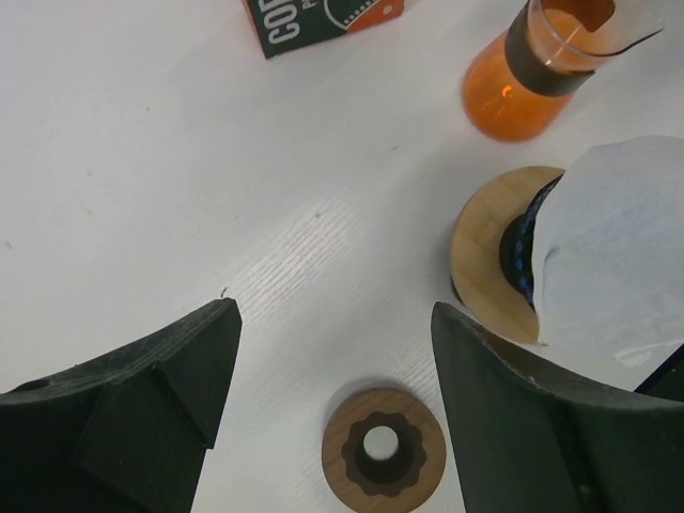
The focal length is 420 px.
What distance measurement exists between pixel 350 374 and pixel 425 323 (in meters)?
0.079

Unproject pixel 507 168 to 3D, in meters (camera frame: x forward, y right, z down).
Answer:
(0.374, 0.144, -0.083)

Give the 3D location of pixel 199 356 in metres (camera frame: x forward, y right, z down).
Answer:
(0.109, -0.039, 0.025)

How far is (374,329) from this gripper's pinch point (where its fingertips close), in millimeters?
217

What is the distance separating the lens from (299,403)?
354 millimetres

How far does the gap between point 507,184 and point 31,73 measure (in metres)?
0.410

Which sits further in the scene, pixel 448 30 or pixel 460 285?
pixel 448 30

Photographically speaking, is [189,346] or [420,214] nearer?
[189,346]

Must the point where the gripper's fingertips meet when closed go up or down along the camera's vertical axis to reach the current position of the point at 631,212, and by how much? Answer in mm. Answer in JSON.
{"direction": "up", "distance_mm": 43}

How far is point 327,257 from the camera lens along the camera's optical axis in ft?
1.190

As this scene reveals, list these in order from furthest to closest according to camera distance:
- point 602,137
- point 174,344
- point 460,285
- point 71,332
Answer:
point 602,137 → point 71,332 → point 460,285 → point 174,344

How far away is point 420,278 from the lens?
0.364m

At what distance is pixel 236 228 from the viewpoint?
0.361 meters

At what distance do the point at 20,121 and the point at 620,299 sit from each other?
473 millimetres

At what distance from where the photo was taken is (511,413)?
0.074 m

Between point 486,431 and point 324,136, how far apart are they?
1.054 feet

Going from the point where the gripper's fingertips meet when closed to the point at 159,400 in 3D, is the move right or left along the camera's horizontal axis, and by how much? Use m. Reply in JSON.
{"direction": "left", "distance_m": 0.035}

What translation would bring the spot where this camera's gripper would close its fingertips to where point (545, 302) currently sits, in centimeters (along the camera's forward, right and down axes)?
(6.6, 10.8, 0.6)

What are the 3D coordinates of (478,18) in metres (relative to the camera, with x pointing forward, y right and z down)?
(0.381, 0.121, -0.223)

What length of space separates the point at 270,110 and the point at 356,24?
0.106m

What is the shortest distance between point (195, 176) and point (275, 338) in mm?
156

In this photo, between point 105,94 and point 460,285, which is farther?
point 105,94

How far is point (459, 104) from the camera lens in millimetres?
375

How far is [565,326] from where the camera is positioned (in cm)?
20.1

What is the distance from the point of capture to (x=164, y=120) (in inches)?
14.38

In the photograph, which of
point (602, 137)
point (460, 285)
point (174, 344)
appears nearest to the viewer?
point (174, 344)

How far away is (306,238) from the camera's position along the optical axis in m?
0.363
